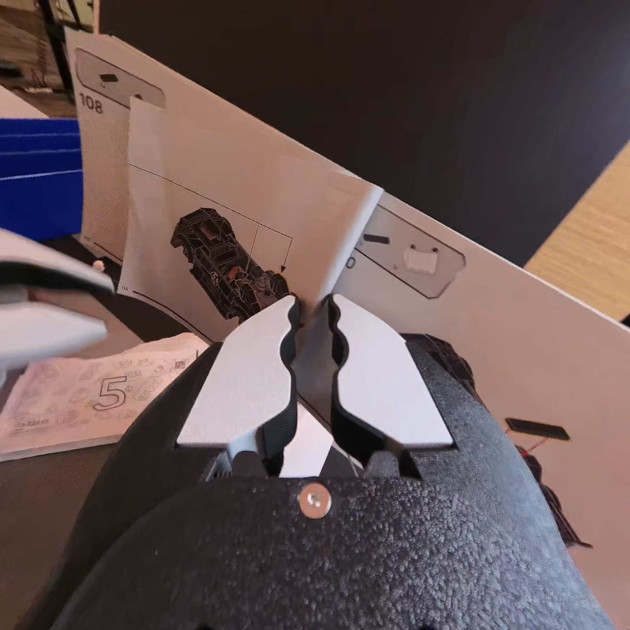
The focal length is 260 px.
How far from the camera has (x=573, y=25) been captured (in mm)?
94

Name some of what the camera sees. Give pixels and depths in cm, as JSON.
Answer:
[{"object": "instruction booklet", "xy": [511, 306], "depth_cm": 11.4}, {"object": "printed paper bag", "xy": [92, 402], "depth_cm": 27.9}, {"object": "blue bin", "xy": [37, 177], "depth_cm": 35.8}]

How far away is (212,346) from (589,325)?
0.14 metres

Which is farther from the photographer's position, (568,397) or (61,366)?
(61,366)

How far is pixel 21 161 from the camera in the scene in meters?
0.48

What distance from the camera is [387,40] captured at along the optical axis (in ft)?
0.37

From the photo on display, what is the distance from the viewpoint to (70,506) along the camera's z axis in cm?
22.3

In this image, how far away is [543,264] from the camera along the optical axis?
0.12 meters

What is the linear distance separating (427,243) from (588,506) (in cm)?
13.6

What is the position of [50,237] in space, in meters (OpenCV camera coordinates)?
(-0.420, -0.123, 0.419)

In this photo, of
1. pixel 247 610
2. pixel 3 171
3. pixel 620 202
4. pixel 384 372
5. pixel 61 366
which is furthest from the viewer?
pixel 3 171

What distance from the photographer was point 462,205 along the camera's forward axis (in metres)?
0.12

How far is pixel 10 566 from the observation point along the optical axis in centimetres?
19.4

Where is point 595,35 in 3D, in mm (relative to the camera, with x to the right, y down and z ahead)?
(99, -98, 93)

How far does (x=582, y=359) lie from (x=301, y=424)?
272 mm

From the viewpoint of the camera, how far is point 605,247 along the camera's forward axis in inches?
4.32

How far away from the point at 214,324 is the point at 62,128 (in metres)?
0.64
